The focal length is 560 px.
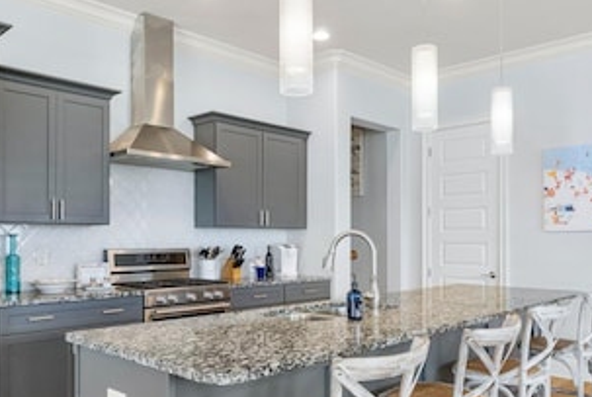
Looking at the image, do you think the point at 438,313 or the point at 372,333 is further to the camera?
the point at 438,313

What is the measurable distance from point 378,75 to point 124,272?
3.18m

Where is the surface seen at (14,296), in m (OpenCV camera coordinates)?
(-1.77, 0.63, 3.53)

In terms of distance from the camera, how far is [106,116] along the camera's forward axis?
13.4ft

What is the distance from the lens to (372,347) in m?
1.86

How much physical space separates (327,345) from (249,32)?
11.6 ft

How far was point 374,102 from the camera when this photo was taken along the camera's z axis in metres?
5.79

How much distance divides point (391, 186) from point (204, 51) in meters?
2.39

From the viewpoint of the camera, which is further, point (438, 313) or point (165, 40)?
point (165, 40)

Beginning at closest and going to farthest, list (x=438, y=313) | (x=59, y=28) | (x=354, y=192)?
1. (x=438, y=313)
2. (x=59, y=28)
3. (x=354, y=192)

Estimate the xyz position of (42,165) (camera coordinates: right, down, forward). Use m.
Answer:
(-1.65, -0.20, 3.73)

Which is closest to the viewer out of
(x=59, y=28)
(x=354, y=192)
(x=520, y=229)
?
(x=59, y=28)

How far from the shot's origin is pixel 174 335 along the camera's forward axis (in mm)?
1991

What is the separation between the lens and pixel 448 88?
230 inches

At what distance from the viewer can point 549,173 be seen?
506 centimetres

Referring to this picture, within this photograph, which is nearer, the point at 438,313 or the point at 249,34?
the point at 438,313

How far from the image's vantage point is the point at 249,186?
196 inches

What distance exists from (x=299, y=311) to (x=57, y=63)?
8.86 ft

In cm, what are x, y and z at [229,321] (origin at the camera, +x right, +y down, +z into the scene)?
(-28, 54, 240)

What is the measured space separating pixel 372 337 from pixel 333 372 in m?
0.51

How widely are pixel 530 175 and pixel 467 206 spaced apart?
681 mm

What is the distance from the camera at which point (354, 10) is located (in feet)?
14.3

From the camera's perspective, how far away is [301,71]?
2.27 m
